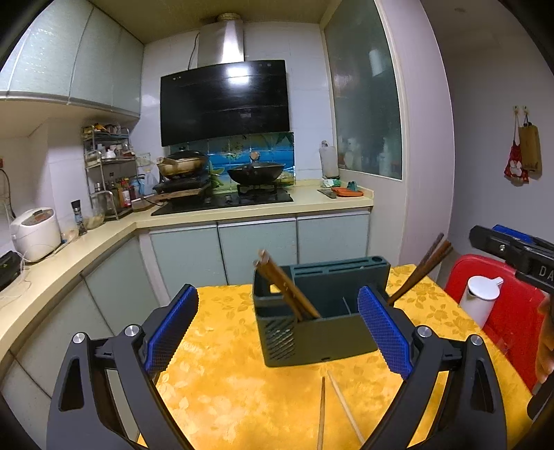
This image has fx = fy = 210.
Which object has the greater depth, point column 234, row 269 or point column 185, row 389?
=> Point column 234, row 269
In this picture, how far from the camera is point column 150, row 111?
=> 118.7 centimeters
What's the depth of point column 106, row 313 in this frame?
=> 58.0 centimeters
